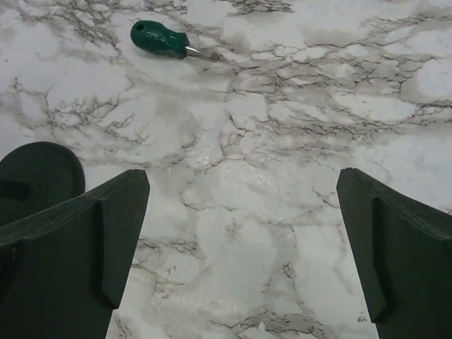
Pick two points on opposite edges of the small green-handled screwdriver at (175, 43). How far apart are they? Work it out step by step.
Real span ≈ 2.7 cm
Endpoints: (170, 56), (180, 33)
Span in the image = √((180 − 170)² + (56 − 33)²) = 25 px
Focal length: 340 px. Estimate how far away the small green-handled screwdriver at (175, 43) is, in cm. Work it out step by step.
Depth = focal length × real span / span in the image = 340 × 2.7 / 25 = 36.7 cm
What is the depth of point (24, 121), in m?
0.387
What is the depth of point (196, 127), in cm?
34.8
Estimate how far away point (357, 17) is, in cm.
35.2
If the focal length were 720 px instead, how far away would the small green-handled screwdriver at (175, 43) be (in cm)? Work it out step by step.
Depth = focal length × real span / span in the image = 720 × 2.7 / 25 = 77.8 cm
